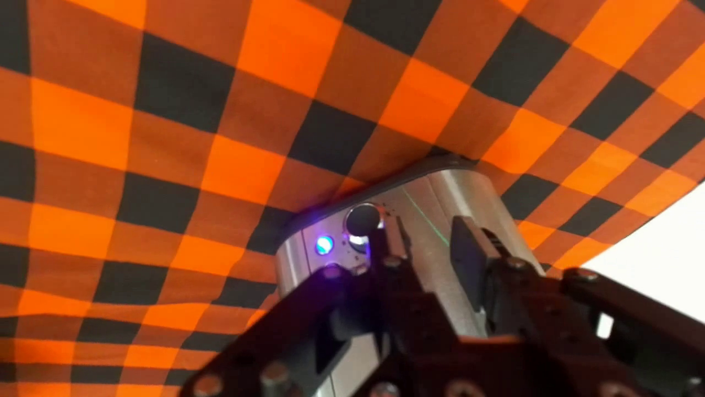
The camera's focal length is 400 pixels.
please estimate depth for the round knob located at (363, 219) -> It's about 21.5 cm away.
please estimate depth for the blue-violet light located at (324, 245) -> It's about 23.2 cm away.
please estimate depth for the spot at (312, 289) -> It's about 11.4 cm away.
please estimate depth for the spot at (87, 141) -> It's about 20.3 cm away.
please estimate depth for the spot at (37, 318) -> It's about 29.4 cm away.
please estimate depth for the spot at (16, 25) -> It's about 16.2 cm away.
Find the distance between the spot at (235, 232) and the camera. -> Somewhere near 26.8 cm.
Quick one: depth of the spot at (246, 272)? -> Roughly 30.0 cm from the viewpoint.
